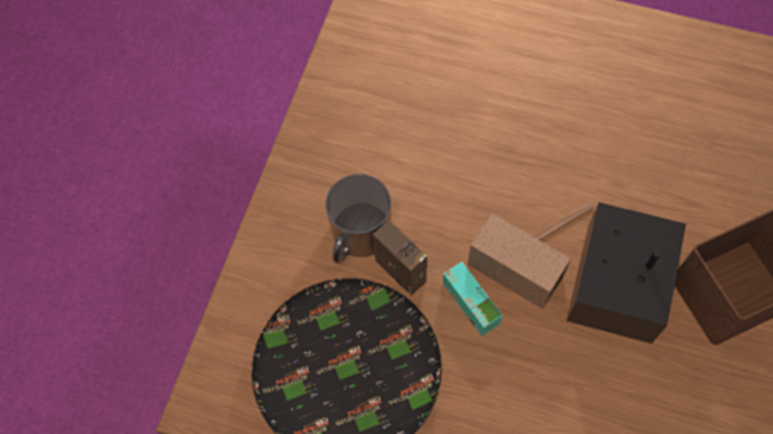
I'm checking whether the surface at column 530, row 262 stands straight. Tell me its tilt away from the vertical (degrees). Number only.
90

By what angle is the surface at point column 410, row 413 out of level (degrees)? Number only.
22

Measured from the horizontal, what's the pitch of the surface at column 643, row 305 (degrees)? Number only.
0

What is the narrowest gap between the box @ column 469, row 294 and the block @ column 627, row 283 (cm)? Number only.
8.3

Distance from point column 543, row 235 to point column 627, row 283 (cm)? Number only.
14.5

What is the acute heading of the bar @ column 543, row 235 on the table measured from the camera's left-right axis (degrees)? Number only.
31

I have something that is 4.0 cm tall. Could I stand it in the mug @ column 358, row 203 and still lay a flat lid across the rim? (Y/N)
Y.

